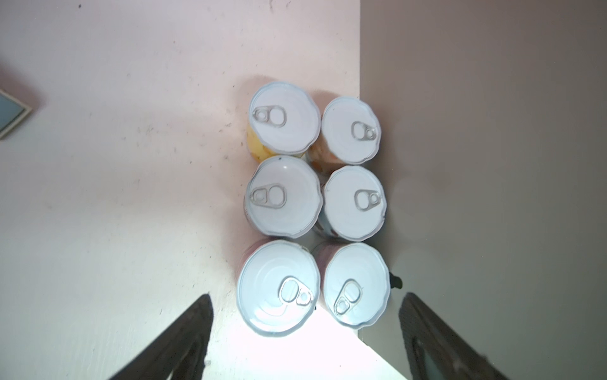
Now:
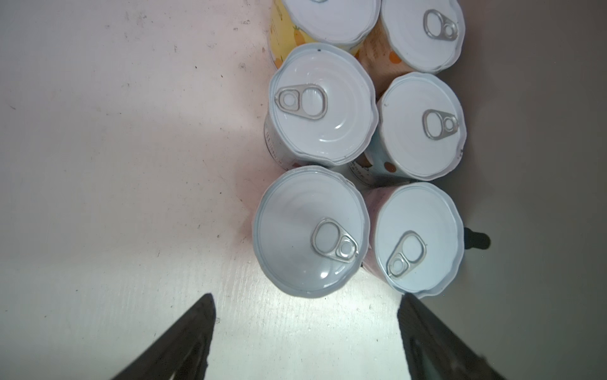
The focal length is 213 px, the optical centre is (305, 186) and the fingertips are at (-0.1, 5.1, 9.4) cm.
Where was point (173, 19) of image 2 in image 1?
[173, 128]
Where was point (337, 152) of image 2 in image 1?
[295, 228]
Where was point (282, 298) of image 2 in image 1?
[258, 340]
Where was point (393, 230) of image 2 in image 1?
[337, 279]
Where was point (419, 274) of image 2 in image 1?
[358, 310]
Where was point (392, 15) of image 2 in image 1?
[329, 128]
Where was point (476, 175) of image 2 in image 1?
[396, 233]
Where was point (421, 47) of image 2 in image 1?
[350, 147]
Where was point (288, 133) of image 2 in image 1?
[259, 219]
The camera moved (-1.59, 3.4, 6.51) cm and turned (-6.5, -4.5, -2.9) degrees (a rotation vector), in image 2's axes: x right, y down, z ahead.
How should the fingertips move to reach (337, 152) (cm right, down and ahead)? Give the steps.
Same point in image 1: (295, 228)
Lens distortion: small, but non-square pixels can throw off triangulation
Depth ~ 13.7 cm
Right of the camera = (x - centre x) * depth / focal length = (337 - 305) * 13.7 / 213 = 2.1 cm
Down from the camera = (y - centre y) * depth / focal length = (152 - 186) * 13.7 / 213 = -2.2 cm
From the fingertips = (right, down, depth) - fingertips = (2.1, -2.2, 13.7) - (-0.1, 5.1, 9.4) = (2.2, -7.3, 4.3) cm
Would closing now pinch that exact spot? no
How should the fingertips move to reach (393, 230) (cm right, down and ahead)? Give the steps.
Same point in image 1: (337, 279)
Lens distortion: small
With the camera's turn undone = (337, 279) rotated by (6.5, 4.5, 2.9) degrees = (349, 254)
Parallax in x = 349 - 393 = -44 px
Pixels from centre = 349 - 305 = 44 px
Depth = (focal length * move right - pixels from centre * move ahead) / parallax = (213 * (-1.59) - 44 * 6.51) / (-44) = (-338.67 - 286.44) / (-44) = -625.11 / (-44) = 14.2 cm
Right of the camera ~ 5.9 cm
Down from the camera ~ 2.7 cm
From the fingertips = (right, down, depth) - fingertips = (5.9, 2.7, 14.2) - (-0.1, 5.1, 9.4) = (6.0, -2.4, 4.8) cm
Would closing now pinch that exact spot? no
